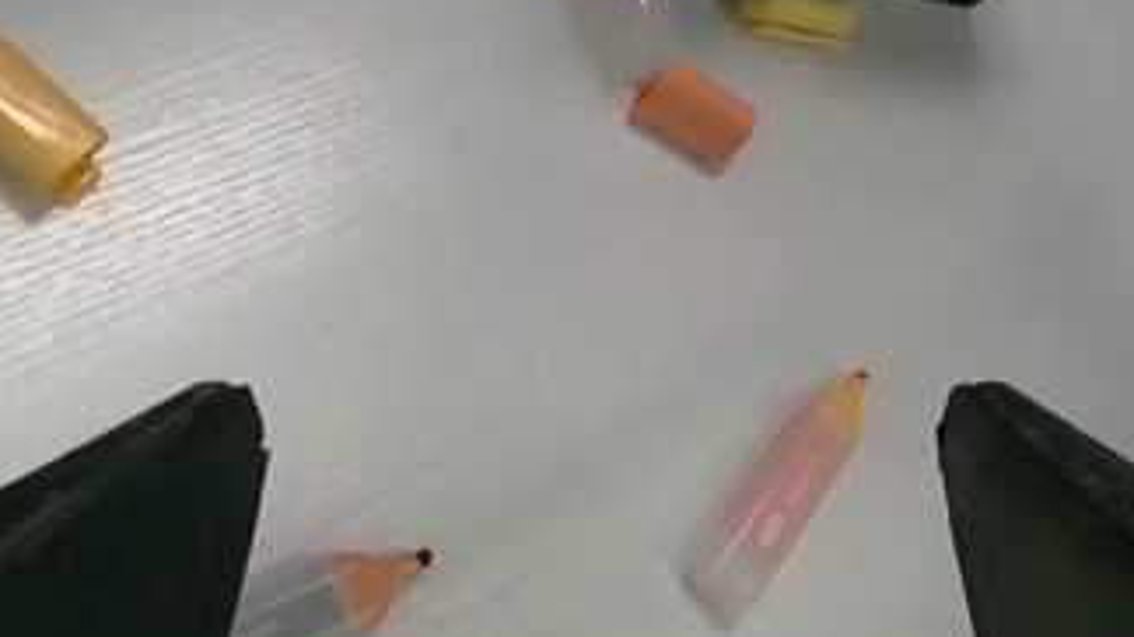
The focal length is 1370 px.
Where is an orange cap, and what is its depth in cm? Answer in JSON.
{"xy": [684, 106], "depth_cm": 46.1}
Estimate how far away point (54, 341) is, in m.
0.342
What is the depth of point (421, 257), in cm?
40.6
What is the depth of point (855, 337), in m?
0.486
